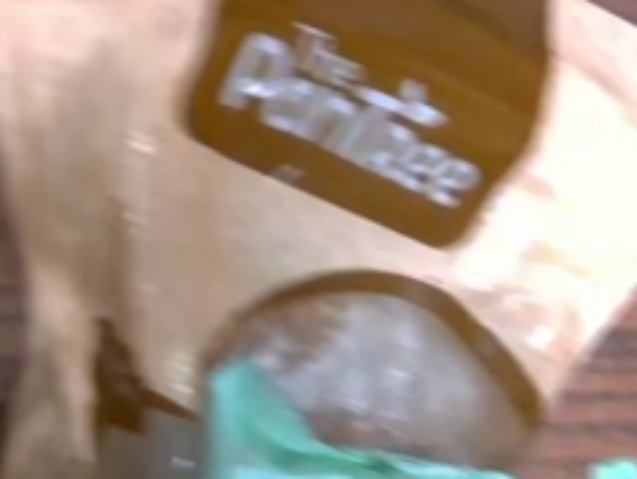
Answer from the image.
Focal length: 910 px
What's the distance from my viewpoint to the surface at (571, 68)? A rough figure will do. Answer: Somewhere near 8 inches.
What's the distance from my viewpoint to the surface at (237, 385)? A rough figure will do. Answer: Somewhere near 6 inches.
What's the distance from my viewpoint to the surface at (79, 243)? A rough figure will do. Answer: Somewhere near 7 inches.
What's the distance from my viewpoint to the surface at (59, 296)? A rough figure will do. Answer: Somewhere near 7 inches.
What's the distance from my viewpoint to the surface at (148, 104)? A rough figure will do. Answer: Somewhere near 7 inches.
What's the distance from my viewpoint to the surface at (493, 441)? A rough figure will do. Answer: Somewhere near 8 inches.
